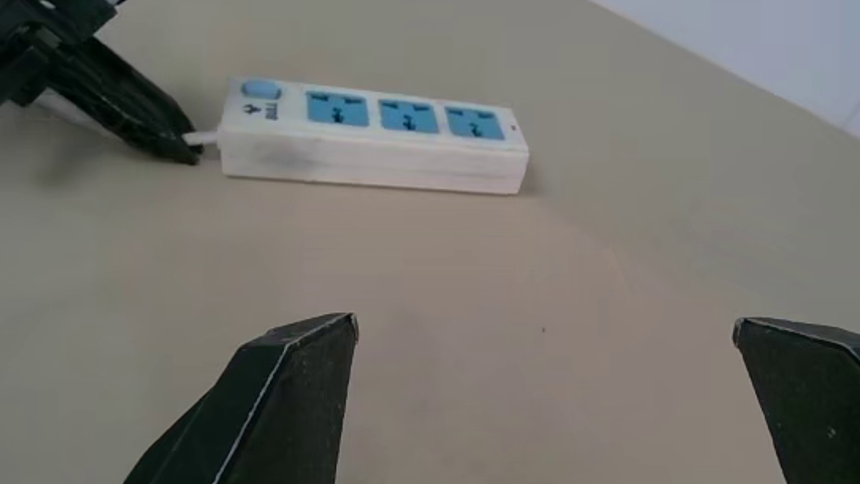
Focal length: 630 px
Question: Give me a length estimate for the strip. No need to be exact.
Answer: 0.17 m

